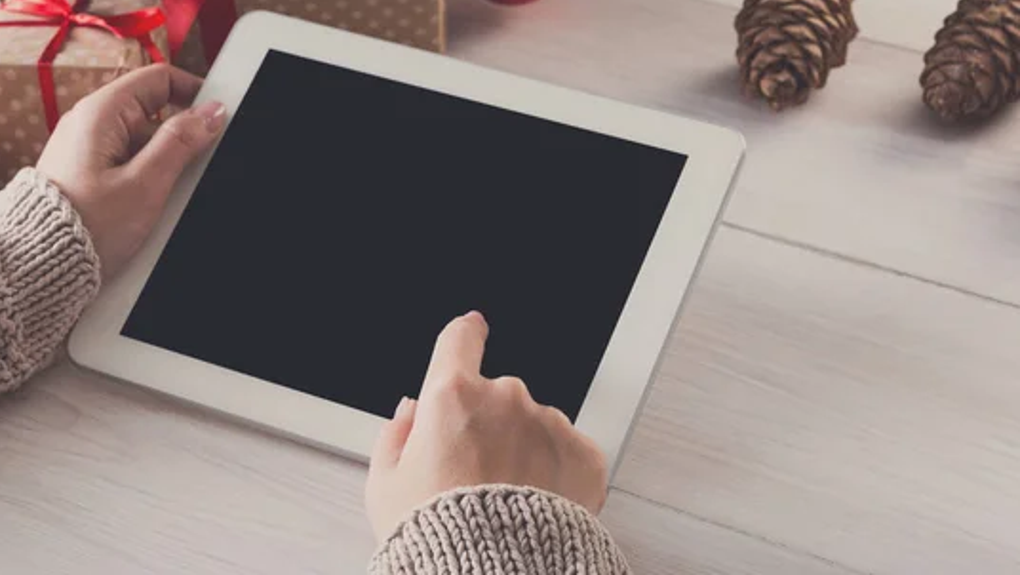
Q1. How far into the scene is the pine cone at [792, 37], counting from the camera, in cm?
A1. Approx. 109.8 centimetres.

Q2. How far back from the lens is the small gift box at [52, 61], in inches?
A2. Approx. 42.2 inches.

